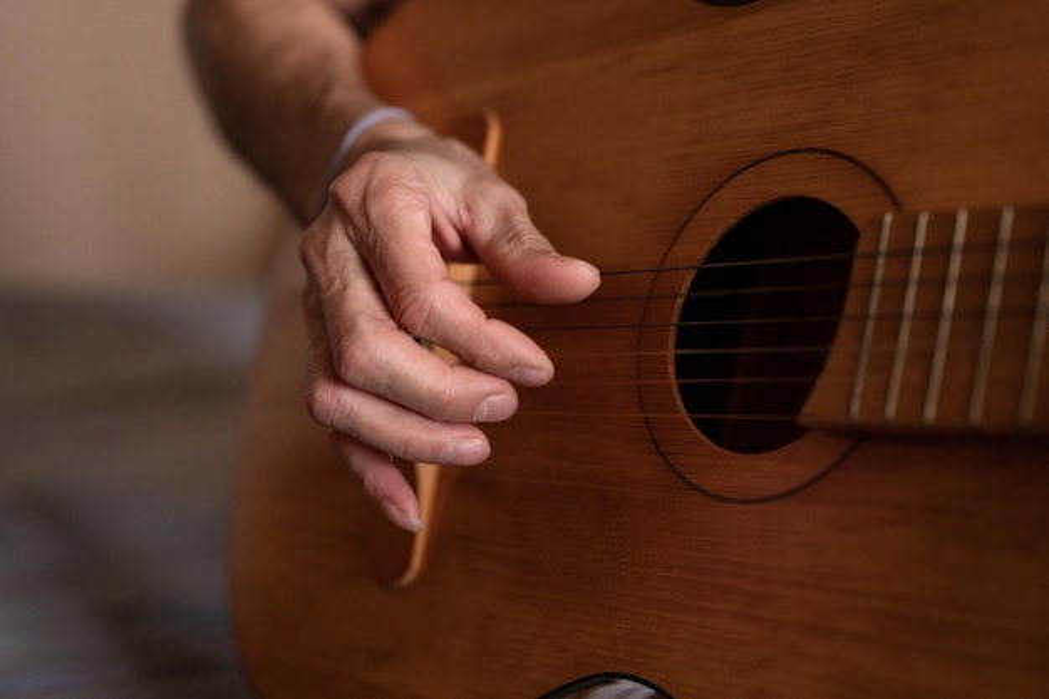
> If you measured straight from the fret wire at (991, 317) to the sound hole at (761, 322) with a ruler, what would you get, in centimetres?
approximately 13.2 centimetres
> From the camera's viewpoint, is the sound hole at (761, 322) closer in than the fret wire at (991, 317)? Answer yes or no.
no
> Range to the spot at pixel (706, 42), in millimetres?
approximately 549 millimetres
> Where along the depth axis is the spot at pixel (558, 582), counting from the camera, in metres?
approximately 0.546 metres
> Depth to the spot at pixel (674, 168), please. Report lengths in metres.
approximately 0.549 metres
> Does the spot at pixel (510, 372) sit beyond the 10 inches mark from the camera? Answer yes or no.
yes
